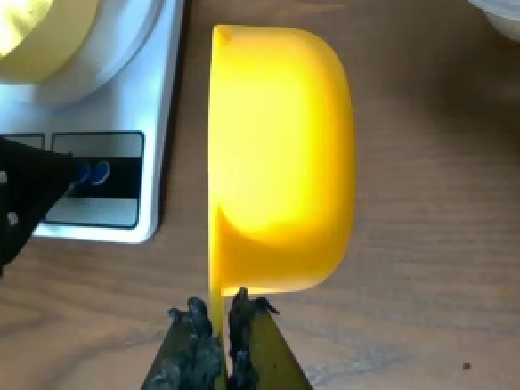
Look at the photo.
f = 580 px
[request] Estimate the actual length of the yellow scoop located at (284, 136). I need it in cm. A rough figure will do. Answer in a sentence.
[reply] That's around 5 cm.
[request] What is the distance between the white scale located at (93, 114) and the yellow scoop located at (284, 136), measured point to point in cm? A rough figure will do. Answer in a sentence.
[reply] It's about 26 cm.
